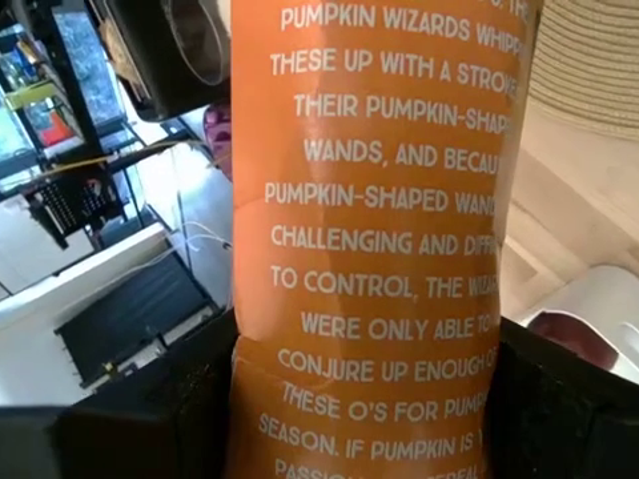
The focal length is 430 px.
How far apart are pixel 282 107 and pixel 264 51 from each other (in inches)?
0.40

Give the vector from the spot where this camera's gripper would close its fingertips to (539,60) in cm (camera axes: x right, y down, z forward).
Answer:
(16.0, -15.7, 22.2)

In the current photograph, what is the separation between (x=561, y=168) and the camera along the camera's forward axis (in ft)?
1.191

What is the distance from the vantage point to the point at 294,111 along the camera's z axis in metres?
0.068

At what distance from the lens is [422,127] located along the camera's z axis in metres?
0.065

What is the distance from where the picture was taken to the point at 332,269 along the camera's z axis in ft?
0.218

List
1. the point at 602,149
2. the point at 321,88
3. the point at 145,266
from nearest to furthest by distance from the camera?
the point at 321,88, the point at 602,149, the point at 145,266

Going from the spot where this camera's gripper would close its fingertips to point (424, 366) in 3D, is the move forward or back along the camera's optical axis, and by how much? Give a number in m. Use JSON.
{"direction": "back", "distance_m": 0.042}

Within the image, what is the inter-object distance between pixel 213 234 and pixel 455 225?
3.679 metres

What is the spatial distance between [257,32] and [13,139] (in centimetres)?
372.1

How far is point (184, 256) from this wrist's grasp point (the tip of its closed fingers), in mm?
4582

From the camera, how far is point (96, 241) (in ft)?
13.222

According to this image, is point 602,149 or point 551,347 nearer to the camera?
point 551,347

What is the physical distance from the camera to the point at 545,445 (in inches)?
2.68

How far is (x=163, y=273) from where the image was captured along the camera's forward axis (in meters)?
4.273

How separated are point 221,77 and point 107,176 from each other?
2.091 m

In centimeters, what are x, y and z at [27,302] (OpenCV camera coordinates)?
(-258.1, 55.8, 371.1)

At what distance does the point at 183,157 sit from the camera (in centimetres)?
324.5

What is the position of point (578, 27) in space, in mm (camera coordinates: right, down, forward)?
(179, -147, 301)

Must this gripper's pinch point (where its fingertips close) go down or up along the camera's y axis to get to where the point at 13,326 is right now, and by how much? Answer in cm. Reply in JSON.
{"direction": "down", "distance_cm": 74.4}

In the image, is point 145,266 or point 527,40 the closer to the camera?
point 527,40

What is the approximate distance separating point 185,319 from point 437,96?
410.2 centimetres

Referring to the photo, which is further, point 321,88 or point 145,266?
point 145,266

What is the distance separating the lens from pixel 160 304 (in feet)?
13.254

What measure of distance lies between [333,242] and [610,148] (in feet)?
1.132

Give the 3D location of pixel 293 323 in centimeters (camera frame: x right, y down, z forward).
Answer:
(-0.4, 1.3, 6.9)

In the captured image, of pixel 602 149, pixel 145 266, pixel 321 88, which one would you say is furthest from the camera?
pixel 145 266
